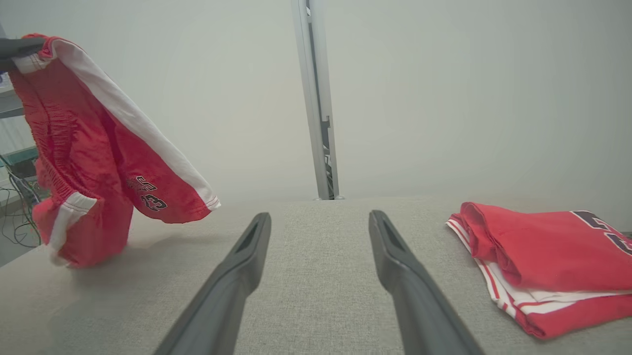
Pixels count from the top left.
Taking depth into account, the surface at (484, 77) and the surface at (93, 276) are 0.904 metres apart.
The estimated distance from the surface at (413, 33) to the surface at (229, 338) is 0.732 metres.
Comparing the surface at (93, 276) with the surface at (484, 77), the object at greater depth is the surface at (484, 77).
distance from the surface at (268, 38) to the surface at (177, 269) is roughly 0.605 metres
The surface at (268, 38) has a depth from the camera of 0.662 metres.
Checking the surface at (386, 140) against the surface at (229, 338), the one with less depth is the surface at (229, 338).
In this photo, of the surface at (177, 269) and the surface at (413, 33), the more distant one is the surface at (413, 33).
